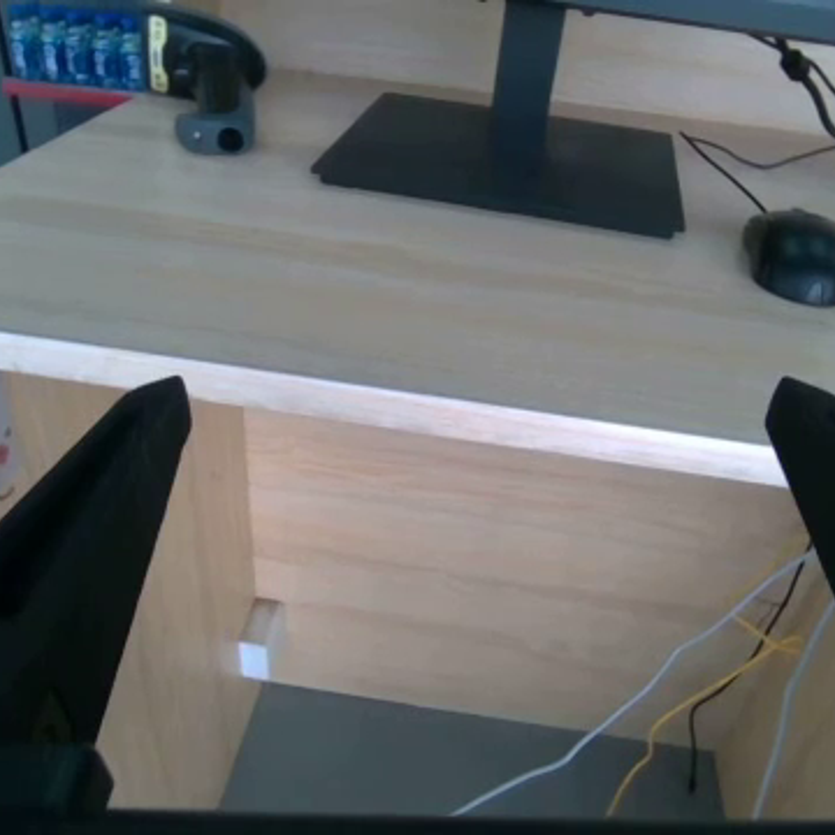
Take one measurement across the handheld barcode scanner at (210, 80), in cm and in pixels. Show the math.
Real size ≈ 8.5 cm
Edge pixels: (149, 80), (263, 80)
Size in pixels = 263 − 149 = 114 px
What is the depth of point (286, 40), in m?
0.616
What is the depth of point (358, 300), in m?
0.319
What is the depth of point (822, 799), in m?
0.826
